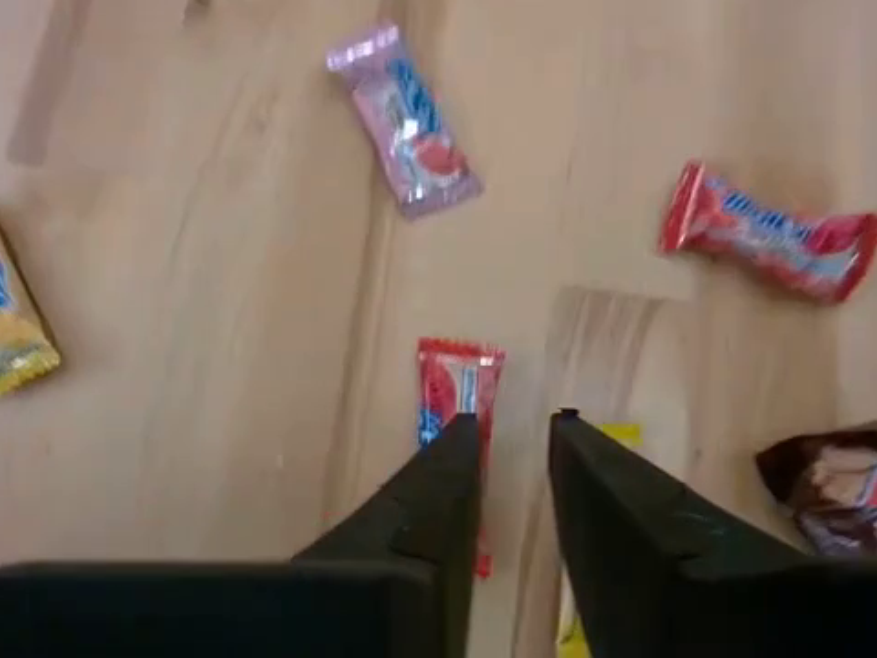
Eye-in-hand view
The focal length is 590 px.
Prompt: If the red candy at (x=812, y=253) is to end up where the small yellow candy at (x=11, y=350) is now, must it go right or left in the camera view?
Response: left

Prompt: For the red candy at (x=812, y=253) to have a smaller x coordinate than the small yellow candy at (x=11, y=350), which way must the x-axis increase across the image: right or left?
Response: left

